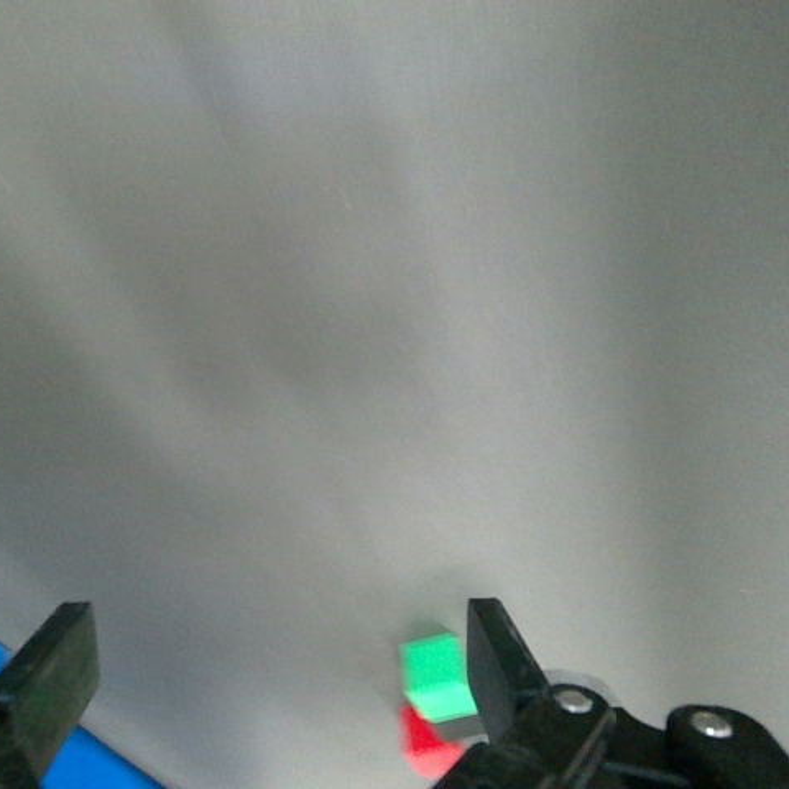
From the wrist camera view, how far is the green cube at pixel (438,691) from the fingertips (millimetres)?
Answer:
262 mm.
